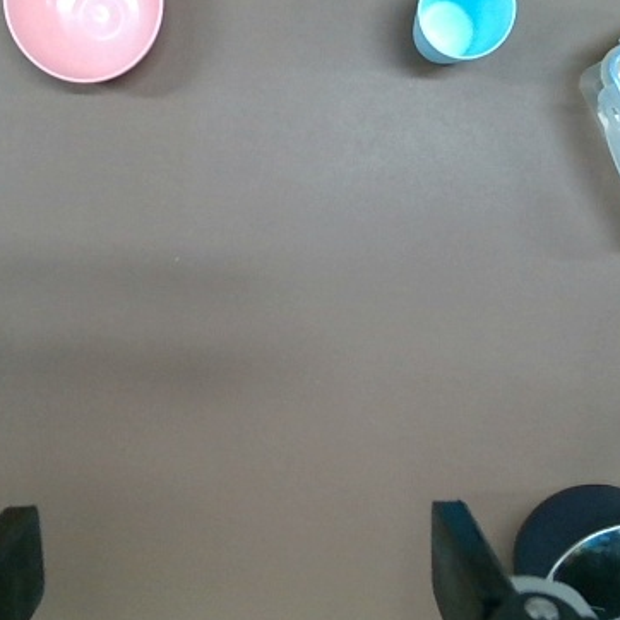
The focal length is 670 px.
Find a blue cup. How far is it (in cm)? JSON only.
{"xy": [468, 0], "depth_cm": 56.5}
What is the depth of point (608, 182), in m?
0.60
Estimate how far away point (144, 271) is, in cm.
62.3
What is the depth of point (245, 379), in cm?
63.6
